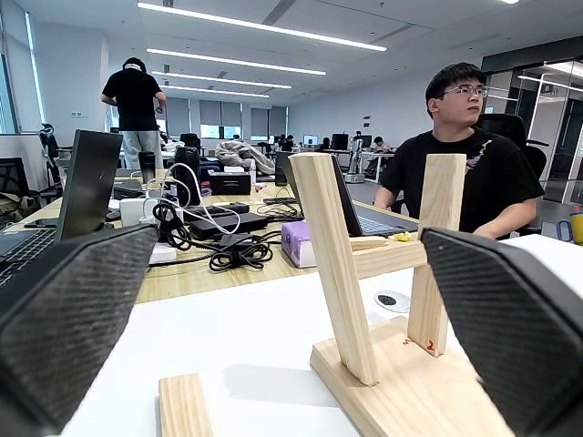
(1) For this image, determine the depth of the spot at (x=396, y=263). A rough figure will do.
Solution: about 28 cm
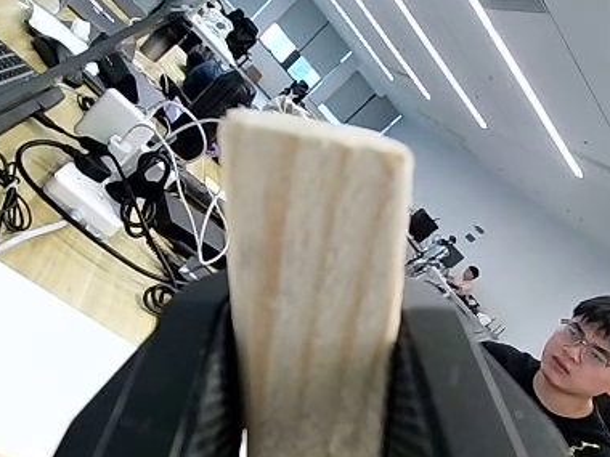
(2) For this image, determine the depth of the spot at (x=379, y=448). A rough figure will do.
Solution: about 7 cm
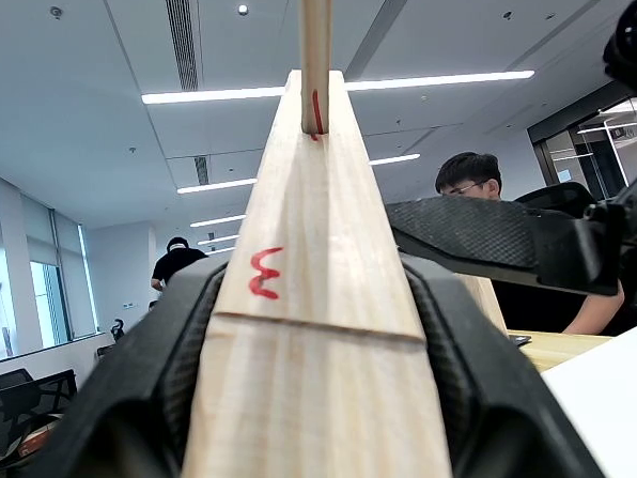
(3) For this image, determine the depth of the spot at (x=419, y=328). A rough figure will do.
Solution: about 6 cm
